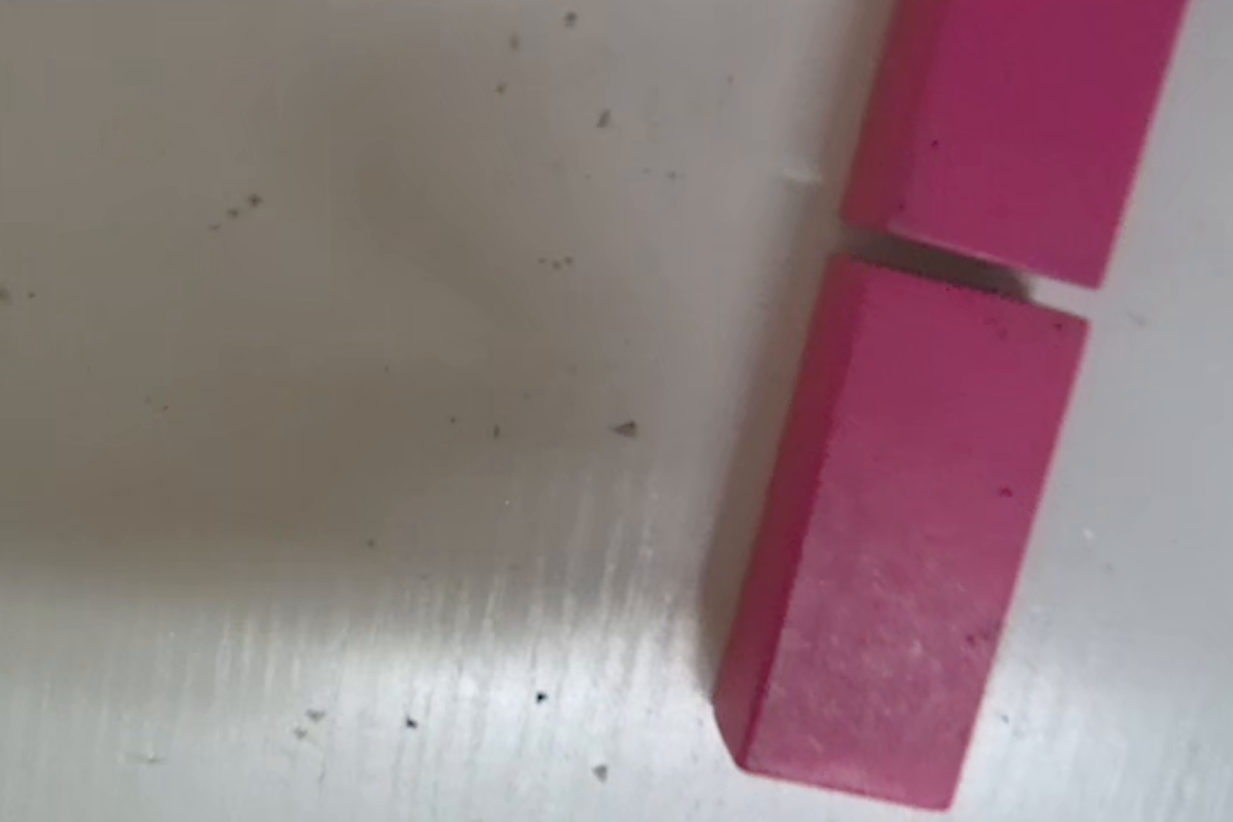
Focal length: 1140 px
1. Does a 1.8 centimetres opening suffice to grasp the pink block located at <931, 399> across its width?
No.
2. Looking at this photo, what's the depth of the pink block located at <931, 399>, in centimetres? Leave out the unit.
13.4
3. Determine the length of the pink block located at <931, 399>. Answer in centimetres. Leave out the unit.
5.9
